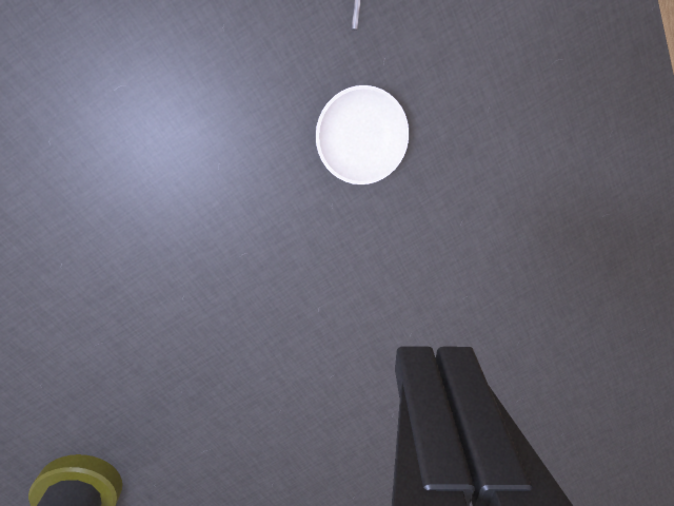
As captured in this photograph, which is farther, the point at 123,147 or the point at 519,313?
the point at 519,313

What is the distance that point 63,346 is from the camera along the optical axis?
1.277ft

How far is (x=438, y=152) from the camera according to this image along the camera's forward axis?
37.8cm

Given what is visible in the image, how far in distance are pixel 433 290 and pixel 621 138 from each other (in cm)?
25.1

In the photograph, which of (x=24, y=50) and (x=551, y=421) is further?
(x=551, y=421)

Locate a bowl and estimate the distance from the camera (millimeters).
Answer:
(362, 135), 359 millimeters

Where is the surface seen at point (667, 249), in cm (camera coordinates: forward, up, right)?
(45.4, 0.4, 39.1)

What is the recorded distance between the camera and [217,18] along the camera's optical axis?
0.317m

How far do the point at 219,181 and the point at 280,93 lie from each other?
0.321 ft

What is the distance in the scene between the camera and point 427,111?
0.364 metres

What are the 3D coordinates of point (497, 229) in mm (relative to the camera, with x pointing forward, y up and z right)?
(414, 26, 174)

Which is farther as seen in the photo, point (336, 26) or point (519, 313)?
point (519, 313)

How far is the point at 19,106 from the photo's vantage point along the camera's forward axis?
0.317 metres

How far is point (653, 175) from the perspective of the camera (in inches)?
16.51

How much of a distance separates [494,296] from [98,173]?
424 millimetres

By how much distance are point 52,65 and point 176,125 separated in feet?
0.334

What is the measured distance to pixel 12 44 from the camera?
0.303m

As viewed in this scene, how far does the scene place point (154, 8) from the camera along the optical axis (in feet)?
1.012
